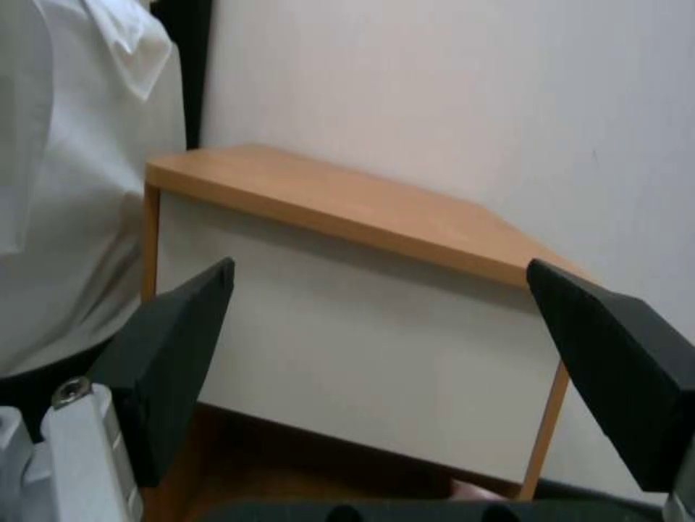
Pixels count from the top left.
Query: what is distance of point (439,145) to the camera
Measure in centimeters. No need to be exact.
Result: 59 centimeters
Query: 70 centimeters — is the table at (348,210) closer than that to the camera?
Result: yes
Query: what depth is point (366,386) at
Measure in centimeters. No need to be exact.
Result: 32 centimeters
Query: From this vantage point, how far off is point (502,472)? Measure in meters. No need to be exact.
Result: 0.33 meters
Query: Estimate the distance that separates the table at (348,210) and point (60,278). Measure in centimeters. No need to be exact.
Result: 24 centimeters
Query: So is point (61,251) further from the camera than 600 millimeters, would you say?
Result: no
